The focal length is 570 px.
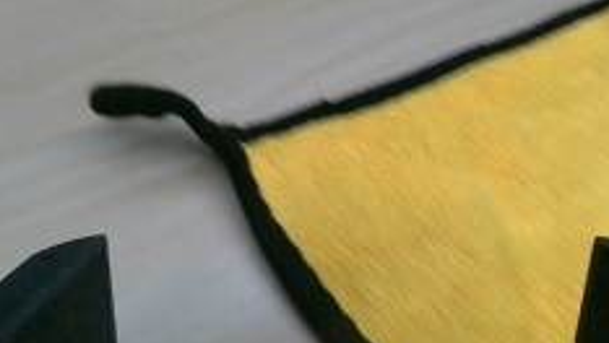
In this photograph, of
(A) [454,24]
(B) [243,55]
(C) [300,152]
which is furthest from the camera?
(A) [454,24]

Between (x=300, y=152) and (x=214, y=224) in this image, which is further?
(x=300, y=152)

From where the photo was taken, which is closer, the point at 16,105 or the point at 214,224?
the point at 214,224

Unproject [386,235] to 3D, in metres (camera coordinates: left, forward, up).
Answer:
(-0.026, 0.176, -0.020)

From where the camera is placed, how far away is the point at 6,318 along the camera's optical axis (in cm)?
6.7

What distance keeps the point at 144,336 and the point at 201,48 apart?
0.392ft

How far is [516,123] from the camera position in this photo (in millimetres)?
212

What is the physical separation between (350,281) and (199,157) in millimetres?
66

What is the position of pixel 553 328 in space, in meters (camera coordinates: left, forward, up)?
(-0.072, 0.161, -0.046)

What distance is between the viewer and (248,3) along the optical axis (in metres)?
0.24

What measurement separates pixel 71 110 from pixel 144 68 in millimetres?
32

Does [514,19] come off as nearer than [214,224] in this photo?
No

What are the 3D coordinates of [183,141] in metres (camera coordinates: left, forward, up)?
(0.041, 0.193, 0.010)

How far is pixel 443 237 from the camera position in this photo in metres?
0.18

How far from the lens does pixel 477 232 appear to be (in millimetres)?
180

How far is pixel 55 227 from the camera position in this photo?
168 millimetres

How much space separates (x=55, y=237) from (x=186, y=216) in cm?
3.9

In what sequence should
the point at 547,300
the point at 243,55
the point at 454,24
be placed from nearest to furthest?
the point at 547,300 → the point at 243,55 → the point at 454,24

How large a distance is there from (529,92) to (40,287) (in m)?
0.20

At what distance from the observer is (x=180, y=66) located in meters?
0.22

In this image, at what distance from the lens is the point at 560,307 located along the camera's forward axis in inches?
6.50

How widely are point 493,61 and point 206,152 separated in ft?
0.40

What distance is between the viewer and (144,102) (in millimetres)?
196
